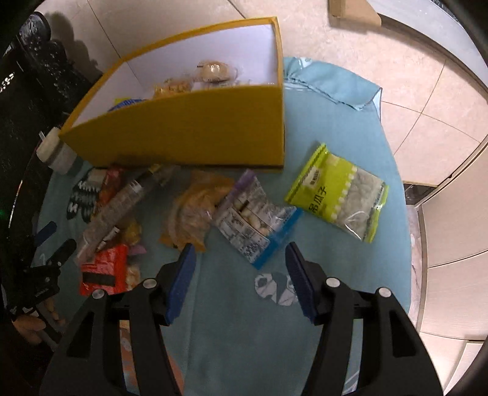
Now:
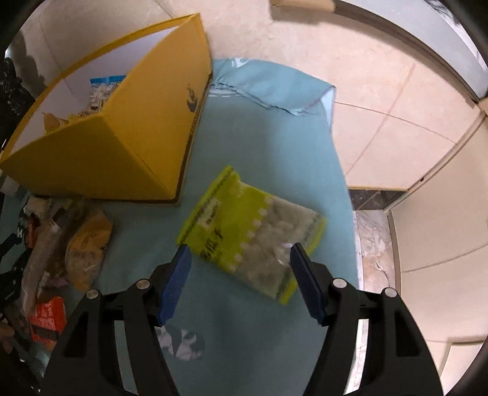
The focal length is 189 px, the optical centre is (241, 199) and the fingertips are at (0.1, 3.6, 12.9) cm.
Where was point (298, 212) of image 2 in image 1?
[372, 179]
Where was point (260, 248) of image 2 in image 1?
[351, 202]
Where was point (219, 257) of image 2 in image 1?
[324, 208]
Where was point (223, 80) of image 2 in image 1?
[295, 76]
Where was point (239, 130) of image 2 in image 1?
[317, 118]
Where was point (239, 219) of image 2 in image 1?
[335, 181]
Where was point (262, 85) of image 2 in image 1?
[329, 83]
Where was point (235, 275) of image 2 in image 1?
[334, 222]
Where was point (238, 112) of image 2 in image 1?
[314, 104]
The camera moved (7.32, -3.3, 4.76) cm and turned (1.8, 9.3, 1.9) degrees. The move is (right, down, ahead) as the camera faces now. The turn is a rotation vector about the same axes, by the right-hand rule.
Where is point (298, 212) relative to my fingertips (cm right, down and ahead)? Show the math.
In image 1: (372, 179)
Lens distortion: too large to triangulate
Depth by eye ≈ 16.0 cm
Right of the camera ≈ 5.0 cm
Down from the camera ≈ 1.2 cm
From the fingertips = (right, down, depth) − fingertips = (5.0, 1.2, 16.0) − (0.1, 3.6, 12.9) = (4.9, -2.4, 3.1) cm
Would the fingertips close on that exact spot? no
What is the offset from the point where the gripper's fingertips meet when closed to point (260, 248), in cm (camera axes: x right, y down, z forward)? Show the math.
In image 1: (351, 202)
Lens distortion: too large to triangulate
Depth by eye ≈ 15.0 cm
Right of the camera = (x − centre x) × depth / focal length = (260 − 241) × 15.0 / 189 = 1.5 cm
Down from the camera = (y − centre y) × depth / focal length = (248 − 199) × 15.0 / 189 = 3.9 cm
From the fingertips = (right, down, depth) − fingertips = (1.5, 3.9, 15.0) − (0.1, 3.6, 12.9) = (1.4, 0.3, 2.1) cm
Would the fingertips close on that exact spot? no
